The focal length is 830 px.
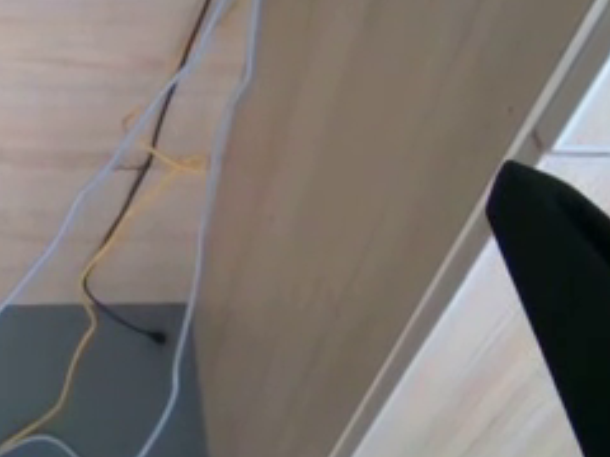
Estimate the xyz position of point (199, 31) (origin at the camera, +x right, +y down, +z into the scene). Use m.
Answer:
(-0.126, -0.234, 0.999)

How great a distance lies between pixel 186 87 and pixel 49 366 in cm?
52.1

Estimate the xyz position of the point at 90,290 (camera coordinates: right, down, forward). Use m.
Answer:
(-0.351, 0.104, 1.348)

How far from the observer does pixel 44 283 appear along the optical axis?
1.310m

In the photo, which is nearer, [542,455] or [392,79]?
[392,79]

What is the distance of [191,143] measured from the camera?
3.716 ft

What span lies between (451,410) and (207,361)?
2.144 ft

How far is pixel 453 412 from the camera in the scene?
68.3cm

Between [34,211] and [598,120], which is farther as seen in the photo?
[34,211]

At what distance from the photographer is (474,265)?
0.549 m

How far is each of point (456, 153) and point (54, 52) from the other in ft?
1.990

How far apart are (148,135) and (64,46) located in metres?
0.180

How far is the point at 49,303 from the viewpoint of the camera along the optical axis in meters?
1.349

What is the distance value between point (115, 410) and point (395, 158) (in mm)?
784

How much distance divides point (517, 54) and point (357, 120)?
0.746 feet

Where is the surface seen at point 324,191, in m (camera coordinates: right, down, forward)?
(0.014, -0.033, 0.793)

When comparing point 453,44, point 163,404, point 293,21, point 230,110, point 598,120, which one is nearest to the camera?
point 598,120

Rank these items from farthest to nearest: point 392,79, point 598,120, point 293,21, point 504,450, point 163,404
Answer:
point 163,404, point 293,21, point 504,450, point 392,79, point 598,120

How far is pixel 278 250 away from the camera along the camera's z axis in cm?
92.3

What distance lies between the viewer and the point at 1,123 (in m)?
1.055

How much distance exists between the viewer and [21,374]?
126.4 cm

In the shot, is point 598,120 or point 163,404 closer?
point 598,120

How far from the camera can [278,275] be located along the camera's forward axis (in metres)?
0.923
